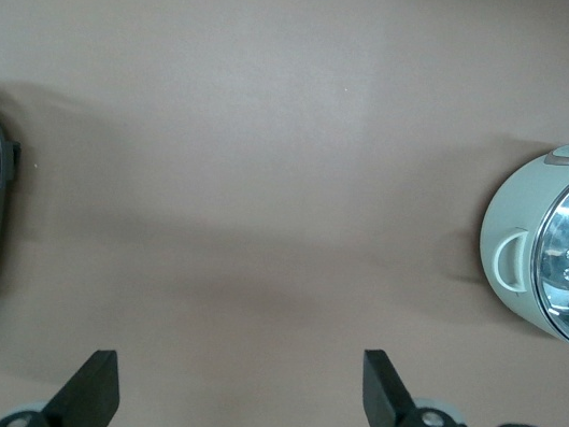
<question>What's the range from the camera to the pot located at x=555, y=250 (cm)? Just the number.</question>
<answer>55.3</answer>
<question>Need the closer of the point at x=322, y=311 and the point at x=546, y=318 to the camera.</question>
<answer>point at x=546, y=318</answer>
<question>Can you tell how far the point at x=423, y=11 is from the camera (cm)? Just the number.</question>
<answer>55.2</answer>
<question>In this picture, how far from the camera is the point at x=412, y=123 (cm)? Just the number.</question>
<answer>57.5</answer>
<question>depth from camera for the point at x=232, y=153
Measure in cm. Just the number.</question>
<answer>57.0</answer>
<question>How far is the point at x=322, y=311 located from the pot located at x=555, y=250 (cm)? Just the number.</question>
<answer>31.7</answer>
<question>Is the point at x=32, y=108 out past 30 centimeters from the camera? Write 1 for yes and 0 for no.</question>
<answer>1</answer>
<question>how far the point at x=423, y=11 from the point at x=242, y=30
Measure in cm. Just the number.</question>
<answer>24.2</answer>
